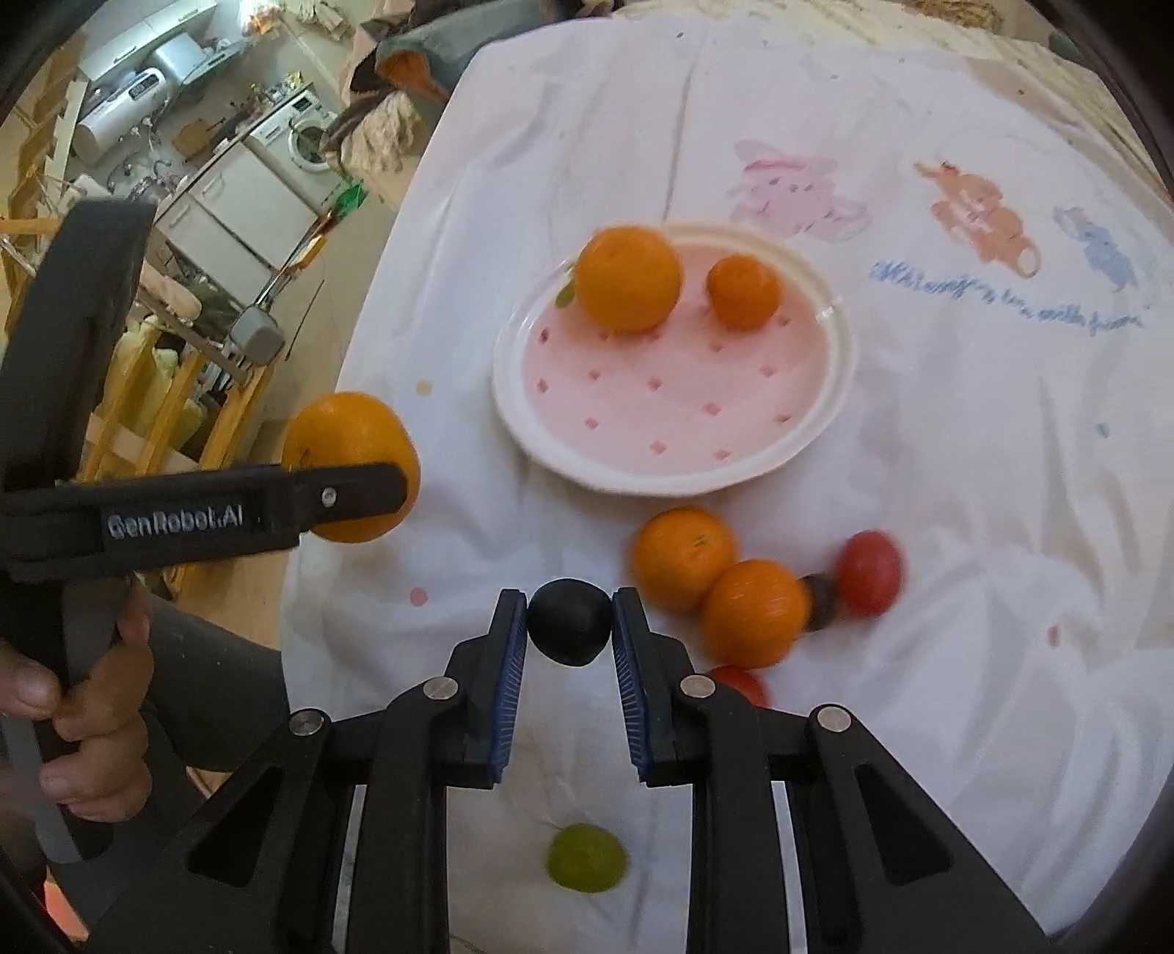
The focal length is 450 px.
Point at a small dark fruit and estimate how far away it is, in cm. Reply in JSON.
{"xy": [571, 621], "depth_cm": 11.2}
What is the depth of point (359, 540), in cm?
15.9
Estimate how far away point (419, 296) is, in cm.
28.9
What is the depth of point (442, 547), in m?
0.23
